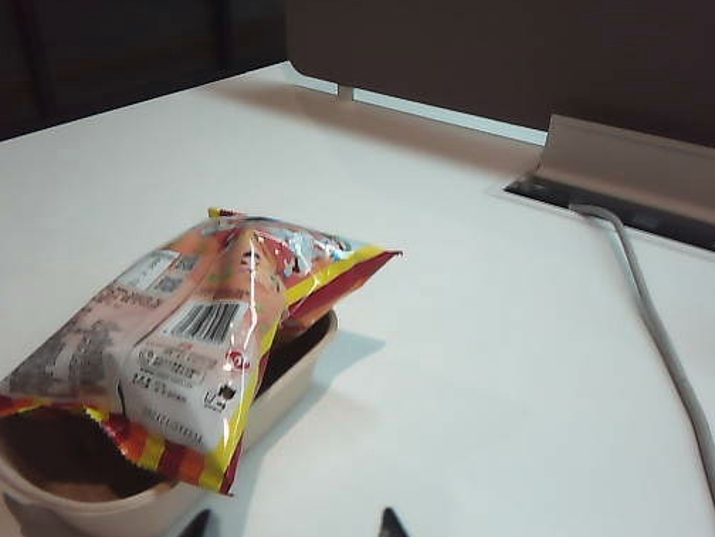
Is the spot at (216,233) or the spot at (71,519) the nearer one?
spot at (71,519)
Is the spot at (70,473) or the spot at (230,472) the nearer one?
spot at (230,472)
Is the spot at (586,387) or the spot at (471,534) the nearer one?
spot at (471,534)
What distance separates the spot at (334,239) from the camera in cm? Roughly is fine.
35
